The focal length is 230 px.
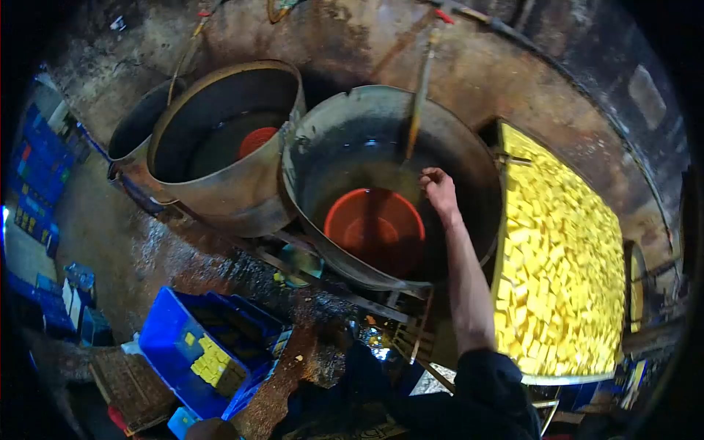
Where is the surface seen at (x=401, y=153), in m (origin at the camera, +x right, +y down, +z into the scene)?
(0.212, -0.286, 0.902)

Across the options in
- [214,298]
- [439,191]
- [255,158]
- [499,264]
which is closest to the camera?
[439,191]

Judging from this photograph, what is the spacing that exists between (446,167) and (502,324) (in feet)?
2.003

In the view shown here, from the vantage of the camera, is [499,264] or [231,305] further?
[231,305]

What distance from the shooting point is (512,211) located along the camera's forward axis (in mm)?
629

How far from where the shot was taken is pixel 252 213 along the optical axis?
68.6 centimetres

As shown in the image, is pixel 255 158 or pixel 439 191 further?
pixel 255 158

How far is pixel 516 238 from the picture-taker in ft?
1.950

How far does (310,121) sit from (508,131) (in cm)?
82.9

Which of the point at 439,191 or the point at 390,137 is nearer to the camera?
the point at 439,191

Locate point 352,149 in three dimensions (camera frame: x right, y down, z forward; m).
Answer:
(0.003, -0.283, 0.847)

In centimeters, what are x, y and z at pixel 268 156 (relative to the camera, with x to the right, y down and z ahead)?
(-20.6, -16.2, 52.1)

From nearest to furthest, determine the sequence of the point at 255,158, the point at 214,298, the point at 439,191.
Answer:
the point at 439,191 < the point at 255,158 < the point at 214,298

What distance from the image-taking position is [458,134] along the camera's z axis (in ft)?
2.100

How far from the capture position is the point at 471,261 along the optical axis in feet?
1.177

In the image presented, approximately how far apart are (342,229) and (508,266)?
0.554 metres

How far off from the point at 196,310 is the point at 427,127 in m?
1.061

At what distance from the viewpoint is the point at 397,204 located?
28.35 inches

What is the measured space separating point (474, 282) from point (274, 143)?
0.530 m

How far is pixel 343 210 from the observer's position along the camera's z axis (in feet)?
2.372

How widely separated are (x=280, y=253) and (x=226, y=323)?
683mm

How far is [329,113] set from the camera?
2.094ft

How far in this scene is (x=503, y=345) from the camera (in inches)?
18.14
